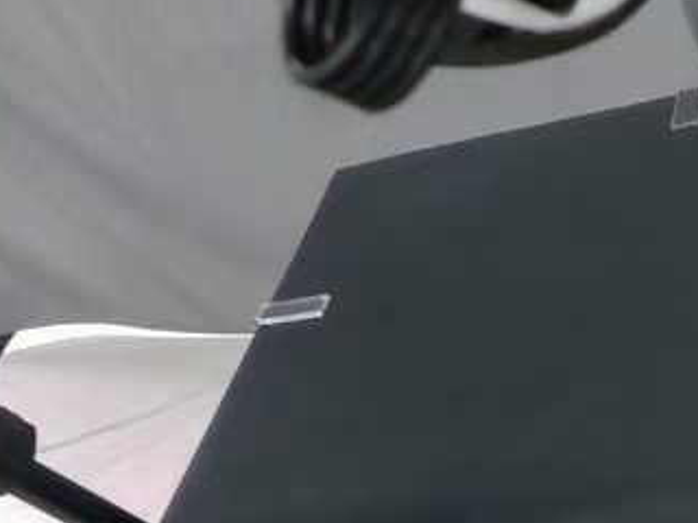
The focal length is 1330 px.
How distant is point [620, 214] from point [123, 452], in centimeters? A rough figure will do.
~120 cm.
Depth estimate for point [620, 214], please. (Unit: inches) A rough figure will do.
~28 in.
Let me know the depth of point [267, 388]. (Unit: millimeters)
~713 mm.
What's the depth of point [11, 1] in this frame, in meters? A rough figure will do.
~1.57 m.
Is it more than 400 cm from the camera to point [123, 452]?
No.
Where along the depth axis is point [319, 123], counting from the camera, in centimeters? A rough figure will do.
~157 cm.
